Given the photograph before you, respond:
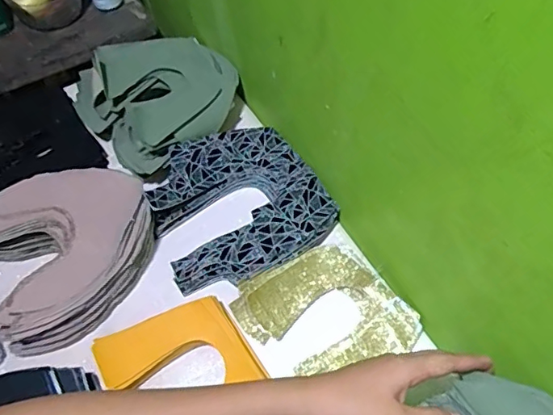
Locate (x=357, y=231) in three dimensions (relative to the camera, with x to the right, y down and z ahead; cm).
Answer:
(8.9, 2.6, 58.4)

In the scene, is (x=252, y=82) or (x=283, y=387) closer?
(x=283, y=387)

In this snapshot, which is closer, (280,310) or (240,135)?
(280,310)

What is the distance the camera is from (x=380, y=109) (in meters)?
0.42

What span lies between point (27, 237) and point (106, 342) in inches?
6.10

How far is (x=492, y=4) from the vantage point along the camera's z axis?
0.27 m

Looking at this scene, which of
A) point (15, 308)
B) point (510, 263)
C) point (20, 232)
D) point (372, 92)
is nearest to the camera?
point (510, 263)

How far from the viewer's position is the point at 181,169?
24.14 inches

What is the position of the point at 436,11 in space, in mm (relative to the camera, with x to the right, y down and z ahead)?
(95, -116, 313)

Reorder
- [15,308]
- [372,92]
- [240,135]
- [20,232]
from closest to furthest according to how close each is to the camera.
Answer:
[372,92] < [15,308] < [20,232] < [240,135]

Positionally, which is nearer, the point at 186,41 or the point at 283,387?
the point at 283,387

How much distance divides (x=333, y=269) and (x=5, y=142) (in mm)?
447

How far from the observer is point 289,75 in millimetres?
558

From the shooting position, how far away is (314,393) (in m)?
0.36

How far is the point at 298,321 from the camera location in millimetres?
538

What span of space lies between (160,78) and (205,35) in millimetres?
128

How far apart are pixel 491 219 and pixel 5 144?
0.59 meters

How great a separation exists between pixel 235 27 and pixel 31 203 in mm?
318

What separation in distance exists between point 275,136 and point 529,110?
1.267 ft

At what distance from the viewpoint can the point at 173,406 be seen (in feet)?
1.16

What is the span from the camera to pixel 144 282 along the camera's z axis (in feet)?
1.92

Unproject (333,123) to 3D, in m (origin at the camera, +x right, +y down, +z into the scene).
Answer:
(0.055, -0.080, 0.503)

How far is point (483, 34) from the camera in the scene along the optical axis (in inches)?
11.24
